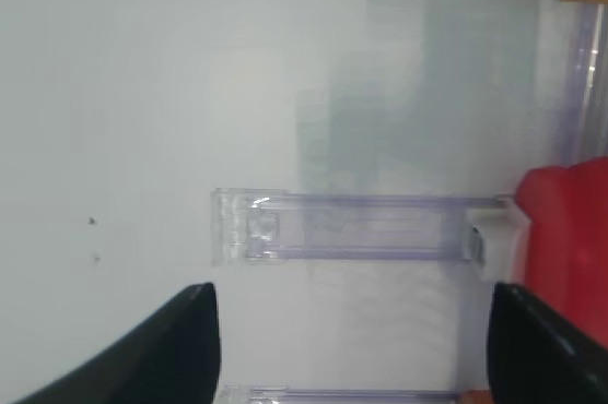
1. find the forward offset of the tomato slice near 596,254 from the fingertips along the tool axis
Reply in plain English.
Still 6.8 centimetres.
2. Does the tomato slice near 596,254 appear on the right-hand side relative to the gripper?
Yes.
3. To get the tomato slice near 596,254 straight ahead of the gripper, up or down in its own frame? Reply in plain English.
Move down.
